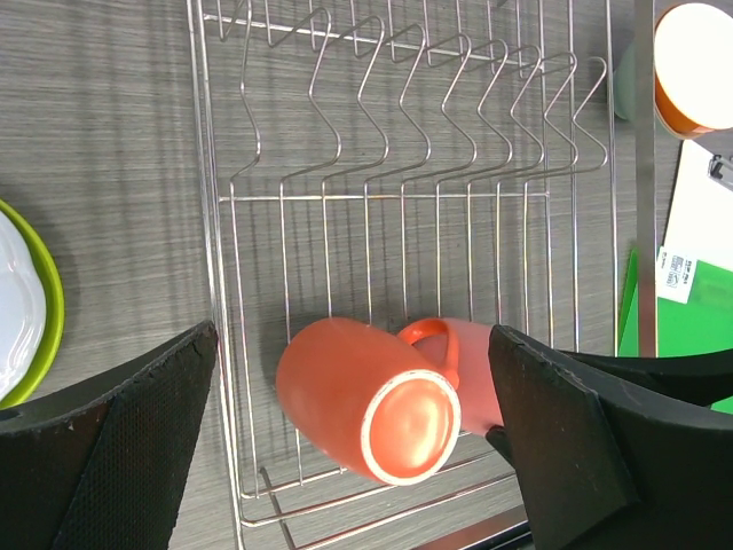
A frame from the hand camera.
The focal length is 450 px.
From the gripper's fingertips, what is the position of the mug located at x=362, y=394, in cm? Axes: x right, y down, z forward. 0.1, 3.8, 6.5
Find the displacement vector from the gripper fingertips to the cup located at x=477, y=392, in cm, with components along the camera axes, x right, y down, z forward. 6.8, 5.0, 11.7
